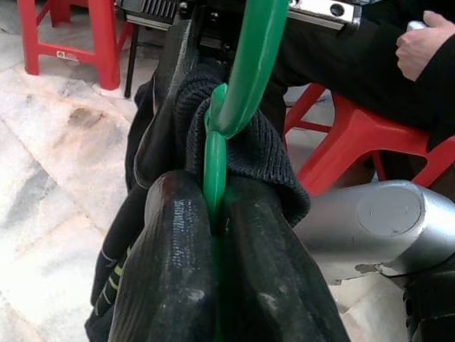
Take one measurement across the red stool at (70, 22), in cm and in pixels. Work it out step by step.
Actual span ≈ 30.4 cm
Endpoints: (21, 22), (114, 22)
Apparent span = 114 - 21 = 93 px
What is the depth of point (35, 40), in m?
1.177
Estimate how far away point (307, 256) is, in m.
0.063
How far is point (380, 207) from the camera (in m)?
0.313
